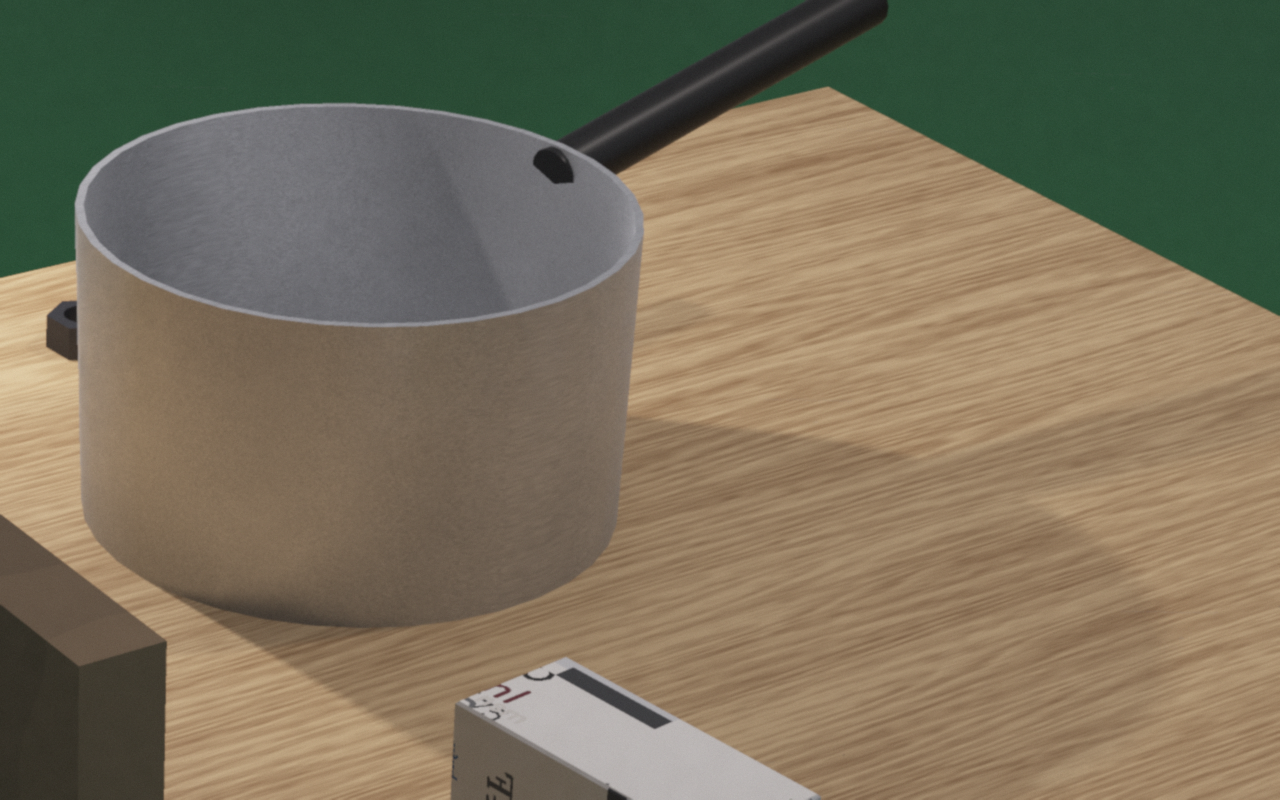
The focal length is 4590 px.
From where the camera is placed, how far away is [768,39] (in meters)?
1.739

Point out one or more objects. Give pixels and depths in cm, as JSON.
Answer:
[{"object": "pot", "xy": [378, 415], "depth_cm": 154.0}]

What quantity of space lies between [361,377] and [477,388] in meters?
0.041

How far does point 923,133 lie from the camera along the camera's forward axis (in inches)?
156.37

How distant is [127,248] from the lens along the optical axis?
1.667 m

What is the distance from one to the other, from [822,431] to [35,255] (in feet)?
6.446

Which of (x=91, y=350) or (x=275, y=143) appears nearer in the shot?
(x=91, y=350)

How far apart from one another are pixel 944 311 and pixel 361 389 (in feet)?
1.253

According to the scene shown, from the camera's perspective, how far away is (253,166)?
1.700m

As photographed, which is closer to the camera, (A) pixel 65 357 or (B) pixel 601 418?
(B) pixel 601 418

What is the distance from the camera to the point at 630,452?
67.49 inches

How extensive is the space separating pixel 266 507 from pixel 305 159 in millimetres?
195

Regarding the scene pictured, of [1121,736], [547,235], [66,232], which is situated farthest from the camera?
[66,232]

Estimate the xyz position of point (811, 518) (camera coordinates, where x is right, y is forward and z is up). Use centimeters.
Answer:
(6.3, 167.3, -4.3)

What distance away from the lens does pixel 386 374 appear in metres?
1.534

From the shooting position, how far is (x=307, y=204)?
1.715 m

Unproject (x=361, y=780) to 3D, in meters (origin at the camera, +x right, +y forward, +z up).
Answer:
(-0.090, 1.483, -0.123)

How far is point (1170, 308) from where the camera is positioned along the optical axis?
1.865 metres
